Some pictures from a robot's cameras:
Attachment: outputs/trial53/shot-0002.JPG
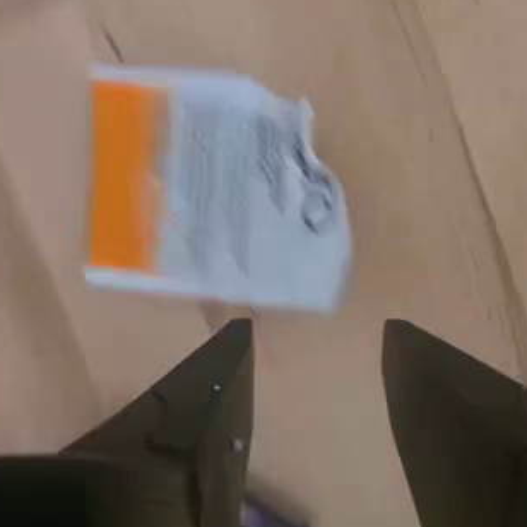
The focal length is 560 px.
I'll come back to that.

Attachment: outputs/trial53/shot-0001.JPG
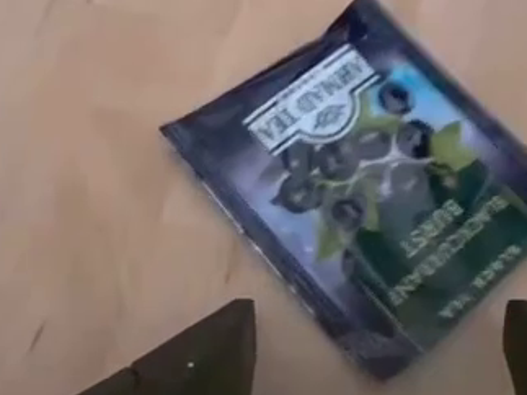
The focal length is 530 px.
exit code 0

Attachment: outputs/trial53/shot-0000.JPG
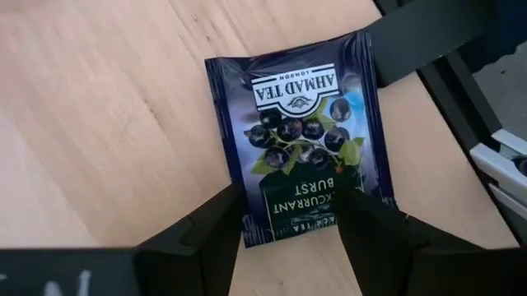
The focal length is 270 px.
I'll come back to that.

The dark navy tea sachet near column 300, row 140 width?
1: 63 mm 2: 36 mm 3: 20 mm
1
